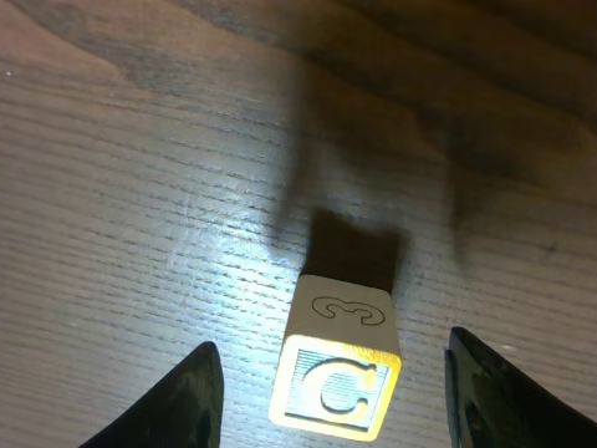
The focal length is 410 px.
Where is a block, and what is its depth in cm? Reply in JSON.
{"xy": [340, 366], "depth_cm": 9.9}
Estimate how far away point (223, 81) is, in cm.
10.7
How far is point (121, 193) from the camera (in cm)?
12.0
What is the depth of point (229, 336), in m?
0.135
